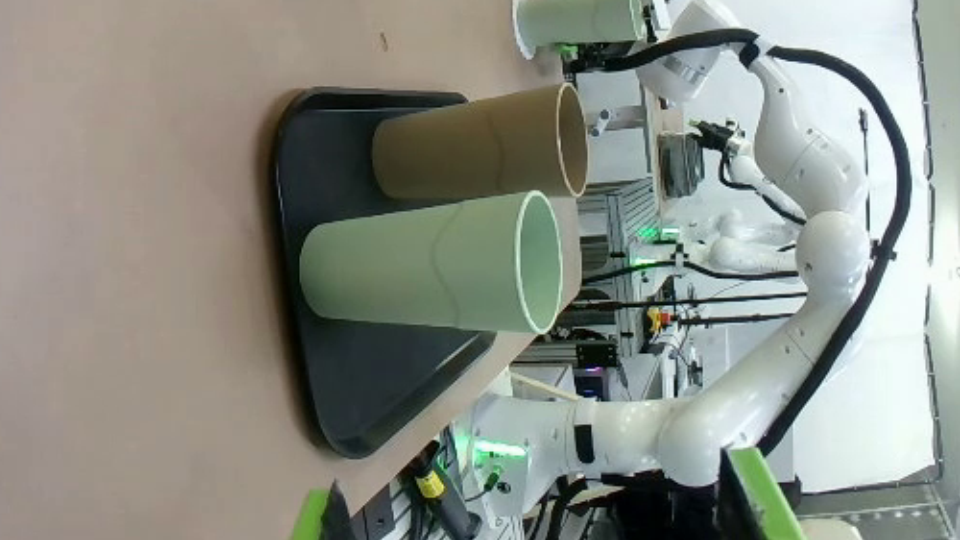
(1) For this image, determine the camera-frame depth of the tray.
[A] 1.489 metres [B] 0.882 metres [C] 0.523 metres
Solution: [C] 0.523 metres
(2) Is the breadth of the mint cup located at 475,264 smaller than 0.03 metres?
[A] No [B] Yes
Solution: [A] No
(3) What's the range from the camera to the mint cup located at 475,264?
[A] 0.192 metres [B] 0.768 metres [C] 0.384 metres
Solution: [C] 0.384 metres
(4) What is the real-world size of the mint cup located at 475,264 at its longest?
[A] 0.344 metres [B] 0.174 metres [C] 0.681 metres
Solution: [B] 0.174 metres
